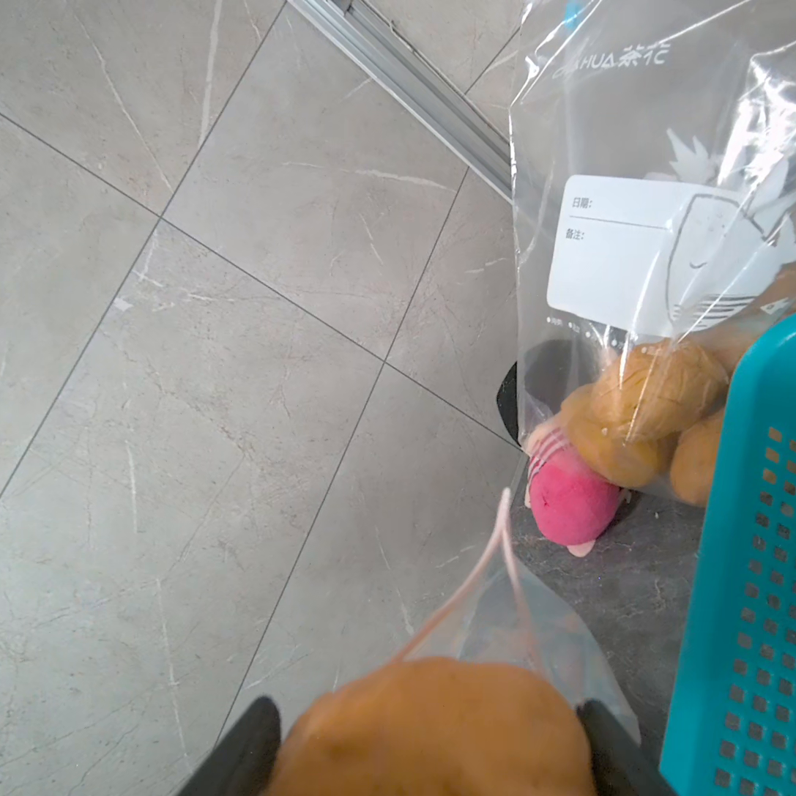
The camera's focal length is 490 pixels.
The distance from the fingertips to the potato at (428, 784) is 2.6 centimeters.
